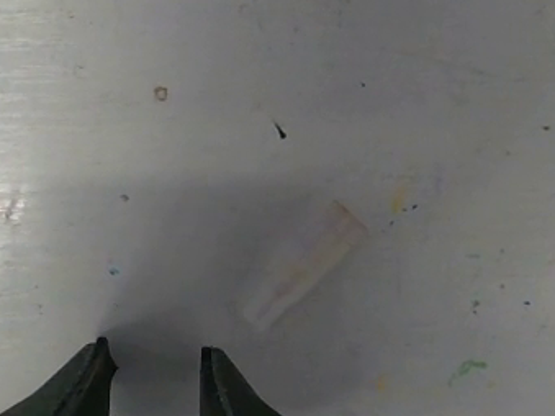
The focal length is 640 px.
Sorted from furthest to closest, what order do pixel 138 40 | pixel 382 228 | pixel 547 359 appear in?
pixel 547 359 → pixel 382 228 → pixel 138 40

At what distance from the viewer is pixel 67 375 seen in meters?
0.113

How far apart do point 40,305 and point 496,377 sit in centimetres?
11.6

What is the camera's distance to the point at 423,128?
145mm

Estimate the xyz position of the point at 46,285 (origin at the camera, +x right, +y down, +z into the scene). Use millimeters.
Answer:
(-51, 17, 137)

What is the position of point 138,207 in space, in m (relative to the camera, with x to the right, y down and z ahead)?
(-0.030, 0.000, 0.136)

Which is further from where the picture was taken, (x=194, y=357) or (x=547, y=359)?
(x=547, y=359)

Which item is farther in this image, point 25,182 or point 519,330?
point 519,330

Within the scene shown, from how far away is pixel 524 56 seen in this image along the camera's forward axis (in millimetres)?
145

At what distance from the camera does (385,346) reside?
160 millimetres

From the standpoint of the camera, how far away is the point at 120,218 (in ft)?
0.447

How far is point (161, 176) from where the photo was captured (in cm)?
13.5

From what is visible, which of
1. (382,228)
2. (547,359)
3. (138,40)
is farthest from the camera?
(547,359)

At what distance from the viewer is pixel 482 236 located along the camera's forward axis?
156 mm

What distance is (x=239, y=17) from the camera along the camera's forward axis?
130mm

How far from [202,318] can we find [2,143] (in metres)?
0.059

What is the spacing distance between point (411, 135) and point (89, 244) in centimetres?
7.3

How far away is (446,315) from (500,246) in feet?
0.067

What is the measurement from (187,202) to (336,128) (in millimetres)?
35

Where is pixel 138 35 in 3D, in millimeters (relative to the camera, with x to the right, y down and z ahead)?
(-27, -33, 126)

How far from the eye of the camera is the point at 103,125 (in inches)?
5.11

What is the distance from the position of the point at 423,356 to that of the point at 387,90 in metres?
0.067

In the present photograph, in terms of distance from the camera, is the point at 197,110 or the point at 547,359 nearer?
the point at 197,110
